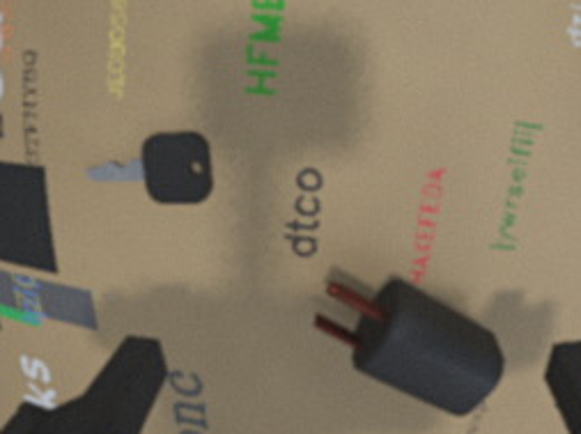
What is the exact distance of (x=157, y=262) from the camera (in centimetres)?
16.4

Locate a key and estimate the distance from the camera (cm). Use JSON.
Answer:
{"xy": [166, 168], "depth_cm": 14.7}

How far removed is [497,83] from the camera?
12.5 centimetres

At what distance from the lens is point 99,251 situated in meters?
0.167

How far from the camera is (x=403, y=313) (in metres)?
0.128

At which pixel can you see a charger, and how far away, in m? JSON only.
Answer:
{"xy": [419, 347], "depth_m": 0.127}

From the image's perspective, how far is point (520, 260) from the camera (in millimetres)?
143

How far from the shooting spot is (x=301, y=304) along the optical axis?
161 mm

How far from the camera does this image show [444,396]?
13.1 centimetres
